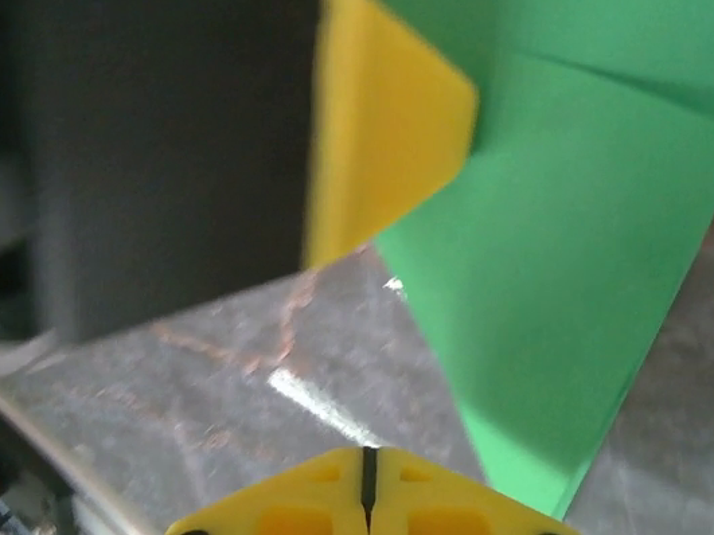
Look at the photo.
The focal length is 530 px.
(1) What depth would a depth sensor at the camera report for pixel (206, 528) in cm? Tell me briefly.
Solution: Roughly 6.3 centimeters.
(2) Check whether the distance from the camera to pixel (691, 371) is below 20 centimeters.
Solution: yes
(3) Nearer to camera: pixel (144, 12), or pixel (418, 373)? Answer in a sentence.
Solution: That would be pixel (144, 12).
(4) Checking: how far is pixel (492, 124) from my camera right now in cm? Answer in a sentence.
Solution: It's 9.1 centimeters away.
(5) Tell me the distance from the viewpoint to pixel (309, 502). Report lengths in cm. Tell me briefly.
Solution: 6.9 centimeters or so.
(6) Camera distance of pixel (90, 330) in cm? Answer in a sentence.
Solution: It's about 6.4 centimeters away.
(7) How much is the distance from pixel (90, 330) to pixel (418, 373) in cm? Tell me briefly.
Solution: Around 7.3 centimeters.
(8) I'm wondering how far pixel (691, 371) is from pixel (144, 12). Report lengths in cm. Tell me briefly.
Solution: Close to 9.2 centimeters.
